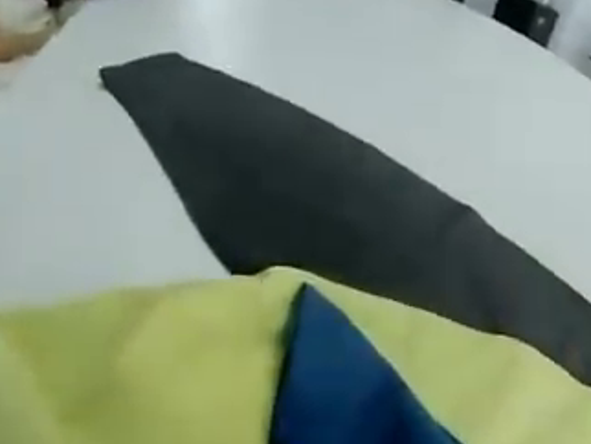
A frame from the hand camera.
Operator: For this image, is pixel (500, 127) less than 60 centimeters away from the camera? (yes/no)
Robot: yes
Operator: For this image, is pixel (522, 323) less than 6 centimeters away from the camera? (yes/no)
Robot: no
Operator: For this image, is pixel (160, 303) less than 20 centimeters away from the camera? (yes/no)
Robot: yes
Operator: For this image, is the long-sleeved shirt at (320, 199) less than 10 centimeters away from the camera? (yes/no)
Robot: no
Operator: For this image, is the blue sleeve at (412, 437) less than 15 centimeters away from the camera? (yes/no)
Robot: yes
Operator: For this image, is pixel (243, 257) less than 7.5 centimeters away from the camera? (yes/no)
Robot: no
